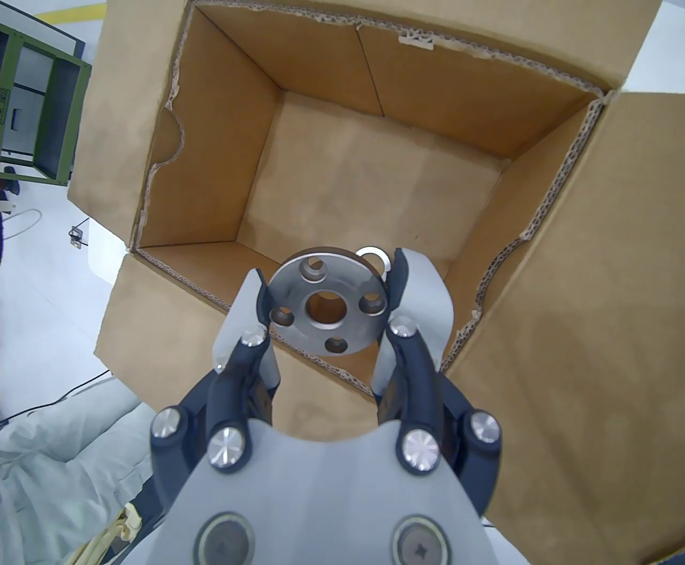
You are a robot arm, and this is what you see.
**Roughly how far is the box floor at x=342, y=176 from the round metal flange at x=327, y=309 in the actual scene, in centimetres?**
24.0

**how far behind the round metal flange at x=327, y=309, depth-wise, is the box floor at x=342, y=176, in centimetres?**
19.4

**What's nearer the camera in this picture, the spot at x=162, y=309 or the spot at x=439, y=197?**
spot at x=162, y=309

